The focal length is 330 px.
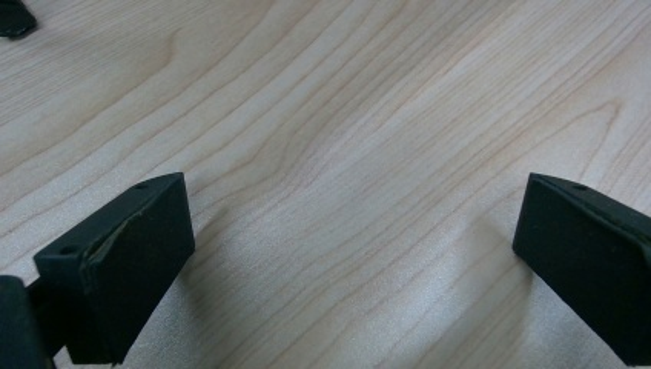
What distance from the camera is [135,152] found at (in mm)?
120

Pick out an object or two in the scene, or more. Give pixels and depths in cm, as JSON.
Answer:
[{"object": "wooden table", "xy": [346, 116], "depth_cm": 12.7}]

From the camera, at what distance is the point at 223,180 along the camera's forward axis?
0.381 feet

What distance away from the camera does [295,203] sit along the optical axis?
11.3 cm

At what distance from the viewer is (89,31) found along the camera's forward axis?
0.140 m

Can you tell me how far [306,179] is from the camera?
0.383 feet

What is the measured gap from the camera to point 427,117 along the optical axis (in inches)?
5.01

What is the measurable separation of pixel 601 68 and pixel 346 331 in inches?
5.82

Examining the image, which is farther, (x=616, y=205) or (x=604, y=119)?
(x=604, y=119)

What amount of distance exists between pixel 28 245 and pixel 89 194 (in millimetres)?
23

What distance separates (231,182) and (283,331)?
52 millimetres

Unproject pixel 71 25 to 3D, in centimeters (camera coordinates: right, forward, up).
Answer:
(-10.9, 14.1, 6.8)

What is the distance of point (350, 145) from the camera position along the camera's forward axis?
0.401 feet

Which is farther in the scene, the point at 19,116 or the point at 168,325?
the point at 19,116

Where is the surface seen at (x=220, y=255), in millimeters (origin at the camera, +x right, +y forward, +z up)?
(-34, 106, -23)

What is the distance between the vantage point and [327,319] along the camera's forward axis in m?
0.099

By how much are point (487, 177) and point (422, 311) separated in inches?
2.07

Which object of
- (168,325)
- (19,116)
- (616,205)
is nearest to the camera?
(616,205)
